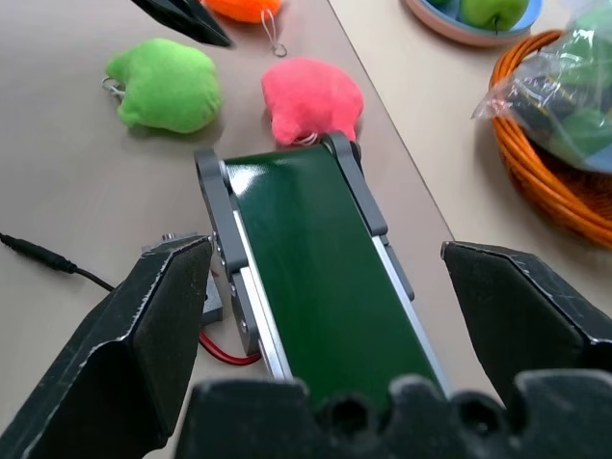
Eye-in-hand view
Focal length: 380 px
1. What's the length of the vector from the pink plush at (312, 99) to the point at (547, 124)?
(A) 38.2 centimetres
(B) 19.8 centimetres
B
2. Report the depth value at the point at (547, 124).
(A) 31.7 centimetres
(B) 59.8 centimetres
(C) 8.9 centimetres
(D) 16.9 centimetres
A
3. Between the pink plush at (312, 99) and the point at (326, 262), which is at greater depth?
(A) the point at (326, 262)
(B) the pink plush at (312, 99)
B
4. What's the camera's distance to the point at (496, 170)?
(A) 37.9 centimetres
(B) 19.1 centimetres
A
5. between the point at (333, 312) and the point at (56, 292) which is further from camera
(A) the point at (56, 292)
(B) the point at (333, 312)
A
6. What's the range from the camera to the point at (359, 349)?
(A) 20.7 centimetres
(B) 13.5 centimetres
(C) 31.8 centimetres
A
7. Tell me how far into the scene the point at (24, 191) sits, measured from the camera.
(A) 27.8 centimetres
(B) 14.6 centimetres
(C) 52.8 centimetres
A
